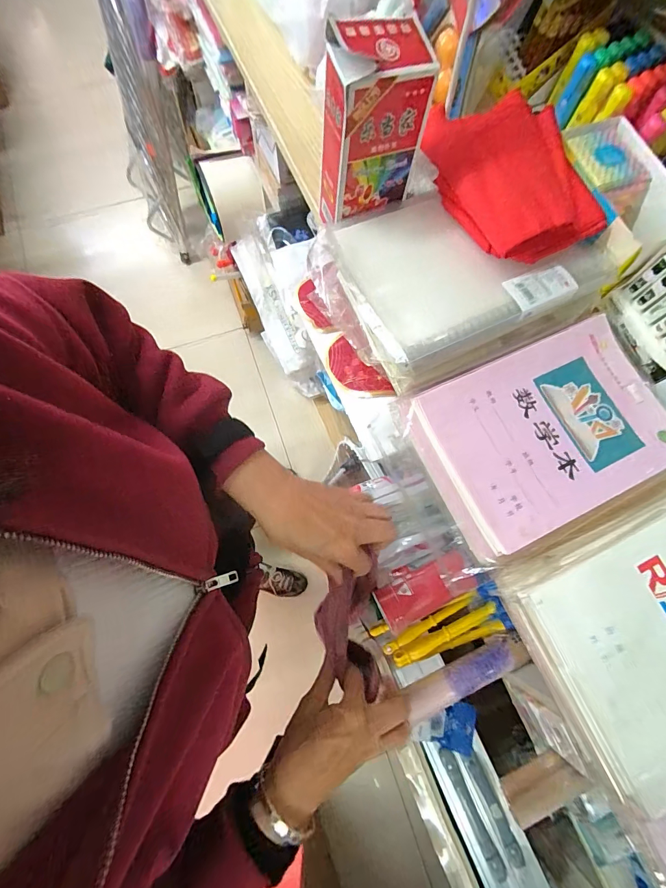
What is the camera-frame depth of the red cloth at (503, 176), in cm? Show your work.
Edges: (440, 105), (519, 262)
Real size across the view ≈ 20.3 cm
Size in the image = √((519 - 440)² + (262 - 105)²) = 176 px
Focal length ≈ 380 px
Distance from the camera = focal length · real size / size in the image = 380 · 20.3 / 176 = 43.8 cm
